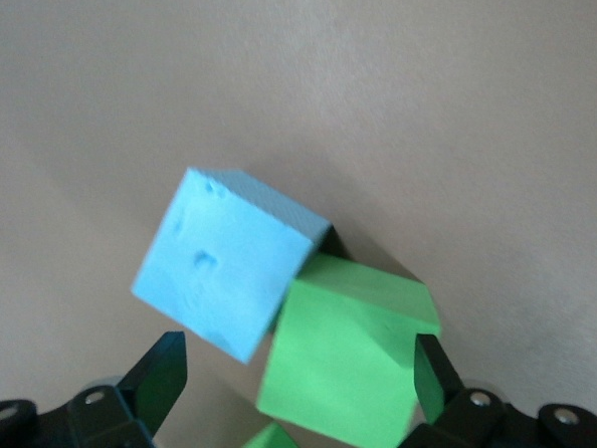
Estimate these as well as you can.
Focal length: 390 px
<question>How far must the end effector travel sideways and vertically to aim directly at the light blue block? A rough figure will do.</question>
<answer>Left 3 cm, up 5 cm.</answer>
